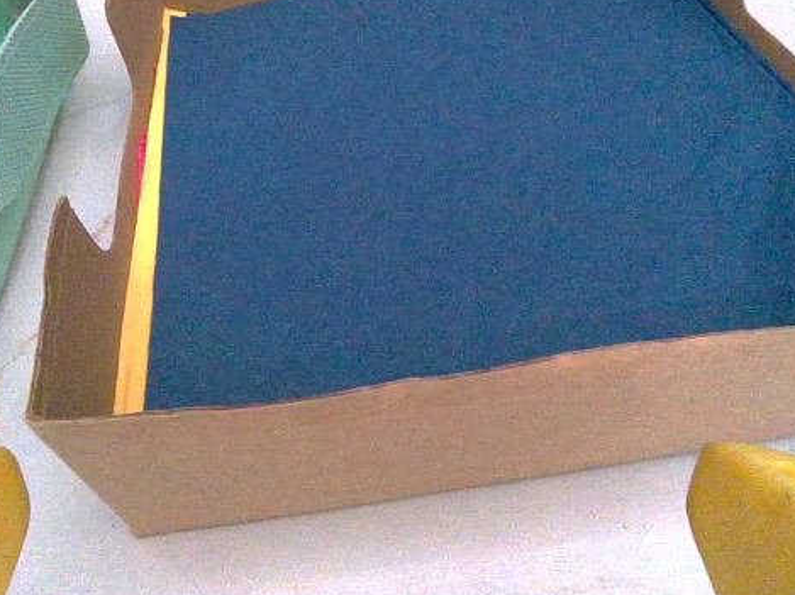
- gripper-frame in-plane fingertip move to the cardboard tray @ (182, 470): 3.3 cm left, 2.4 cm down
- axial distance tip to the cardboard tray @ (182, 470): 2.5 cm
